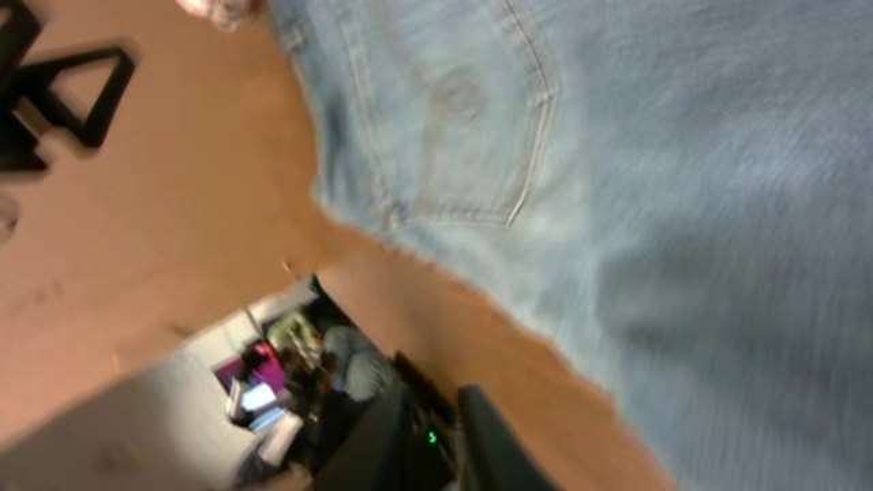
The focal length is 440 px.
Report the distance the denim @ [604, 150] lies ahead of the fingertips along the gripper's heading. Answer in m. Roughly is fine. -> Only counting the approach direction, the denim @ [604, 150] is forward of the fingertip plane by 0.08 m.
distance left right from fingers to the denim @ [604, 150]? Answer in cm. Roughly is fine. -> The TCP must translate sideways to align with the denim @ [604, 150], by 6 cm to the right.
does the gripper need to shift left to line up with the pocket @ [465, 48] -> No.
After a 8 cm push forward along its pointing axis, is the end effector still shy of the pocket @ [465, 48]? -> Yes.
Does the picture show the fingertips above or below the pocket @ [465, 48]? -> In the picture, the fingertips are below the pocket @ [465, 48].
